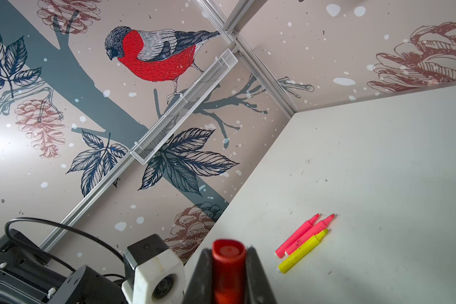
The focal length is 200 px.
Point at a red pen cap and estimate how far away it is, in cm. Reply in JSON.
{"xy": [228, 251], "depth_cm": 8.5}
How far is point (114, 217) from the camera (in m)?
0.666
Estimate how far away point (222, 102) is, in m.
0.792
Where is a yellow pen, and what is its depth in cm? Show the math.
Position in the image: (312, 242)
Edges: (280, 270), (327, 229)
Span in the image = √((327 − 280)² + (270 − 229)²) = 62 px
True span ≈ 11.8 cm
Depth = focal length × true span ÷ span in the image = 200 × 11.8 ÷ 62 = 38.1 cm
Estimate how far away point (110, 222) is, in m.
0.661
